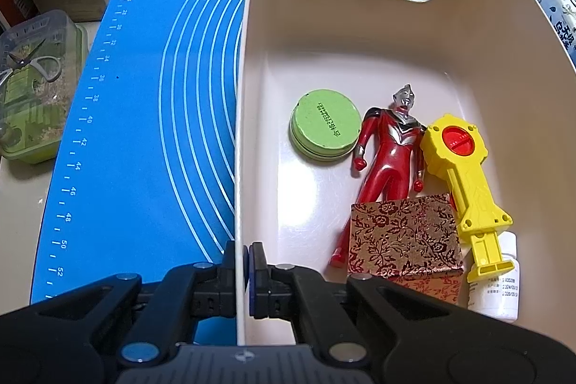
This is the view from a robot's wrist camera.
Pulling a blind down over this picture from the top, which disappears first: the yellow toy or the white bottle @ x=496, y=292? -> the yellow toy
Which side should I shove the cream plastic bin @ x=482, y=45 from, left or right, so it slides out of the frame across the closer side edge? -> left
